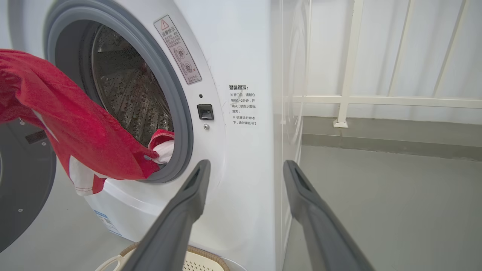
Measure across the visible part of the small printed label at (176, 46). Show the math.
True size ≈ 8.0 cm
Edge pixels: (161, 19), (196, 81)
Size in pixels = √((196 - 161)² + (81 - 19)²) = 71 px
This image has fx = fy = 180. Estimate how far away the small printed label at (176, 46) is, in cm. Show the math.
Depth = focal length × true size / size in pixels = 180 × 8.0 / 71 = 20.3 cm
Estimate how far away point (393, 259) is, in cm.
44.3
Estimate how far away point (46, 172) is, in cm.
38.7
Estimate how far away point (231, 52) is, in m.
0.18
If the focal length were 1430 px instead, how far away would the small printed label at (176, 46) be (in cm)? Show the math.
Depth = focal length × true size / size in pixels = 1430 × 8.0 / 71 = 161.1 cm
